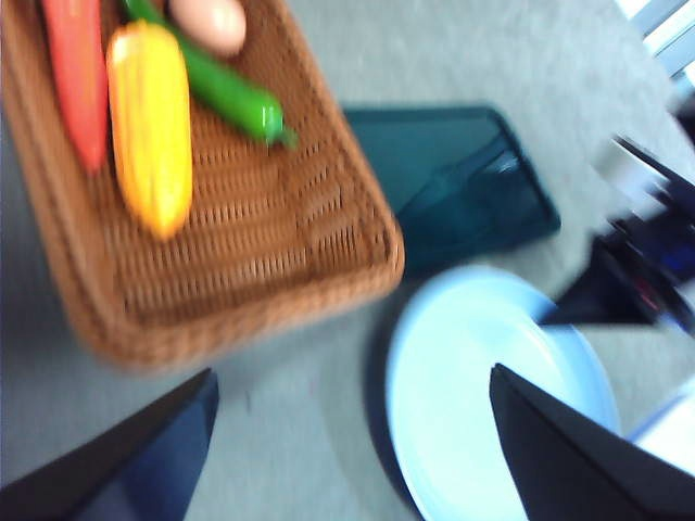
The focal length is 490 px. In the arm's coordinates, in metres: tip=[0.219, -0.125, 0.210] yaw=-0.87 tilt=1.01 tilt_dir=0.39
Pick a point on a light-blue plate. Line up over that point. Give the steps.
Light-blue plate: pixel (452, 380)
Spot straight below the gripper: (207, 493)
Offset right in the picture ≈ 0.170 m
Offset up in the picture ≈ 0.087 m
Picture right, in the arm's axes = (cos(yaw), sin(yaw)) = (cos(-0.87), sin(-0.87)) = (0.645, -0.764)
Picture up, in the arm's axes = (-sin(yaw), cos(yaw)) = (0.764, 0.645)
Move = offset right * picture right + offset up * picture up = 0.170 * (0.645, -0.764) + 0.087 * (0.764, 0.645) = (0.176, -0.074) m
New position = tip + move = (0.219, -0.125) + (0.176, -0.074) = (0.395, -0.199) m
Distance to move = sqrt(0.176^2 + (-0.074)^2) = 0.191 m
Lined up before the move (within 0.02 m)? 0.191 >= 0.02, so no
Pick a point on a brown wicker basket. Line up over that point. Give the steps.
Brown wicker basket: pixel (273, 250)
Spot straight below the gripper: (207, 493)
Offset right in the picture ≈ 0.017 m
Offset up in the picture ≈ 0.153 m
Picture right, in the arm's axes = (cos(yaw), sin(yaw)) = (cos(-0.87), sin(-0.87)) = (0.645, -0.764)
Picture up, in the arm's axes = (-sin(yaw), cos(yaw)) = (0.764, 0.645)
Move = offset right * picture right + offset up * picture up = 0.017 * (0.645, -0.764) + 0.153 * (0.764, 0.645) = (0.128, 0.086) m
New position = tip + move = (0.219, -0.125) + (0.128, 0.086) = (0.347, -0.039) m
Distance to move = sqrt(0.128^2 + 0.086^2) = 0.154 m
Lined up before the move (within 0.02 m)? 0.154 >= 0.02, so no
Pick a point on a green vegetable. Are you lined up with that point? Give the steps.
Green vegetable: pixel (229, 91)
Spot straight below the gripper: (207, 493)
Offset right in the picture ≈ -0.035 m (measured parallel to the ground, though from here the point appears right of the landing spot)
Offset up in the picture ≈ 0.247 m
Picture right, in the arm's axes = (cos(yaw), sin(yaw)) = (cos(-0.87), sin(-0.87)) = (0.645, -0.764)
Picture up, in the arm's axes = (-sin(yaw), cos(yaw)) = (0.764, 0.645)
Move = offset right * picture right + offset up * picture up = -0.035 * (0.645, -0.764) + 0.247 * (0.764, 0.645) = (0.166, 0.186) m
New position = tip + move = (0.219, -0.125) + (0.166, 0.186) = (0.385, 0.061) m
Distance to move = sqrt(0.166^2 + 0.186^2) = 0.249 m
Lined up (within 0.02 m)? 0.249 >= 0.02, so no
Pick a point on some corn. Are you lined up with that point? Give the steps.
Corn: pixel (150, 124)
Spot straight below the gripper: (207, 493)
Offset right in the picture ≈ -0.075 m
Offset up in the picture ≈ 0.180 m
Picture right, in the arm's axes = (cos(yaw), sin(yaw)) = (cos(-0.87), sin(-0.87)) = (0.645, -0.764)
Picture up, in the arm's axes = (-sin(yaw), cos(yaw)) = (0.764, 0.645)
Move = offset right * picture right + offset up * picture up = -0.075 * (0.645, -0.764) + 0.180 * (0.764, 0.645) = (0.089, 0.173) m
New position = tip + move = (0.219, -0.125) + (0.089, 0.173) = (0.308, 0.048) m
Distance to move = sqrt(0.089^2 + 0.173^2) = 0.195 m
Lined up (within 0.02 m)? 0.195 >= 0.02, so no
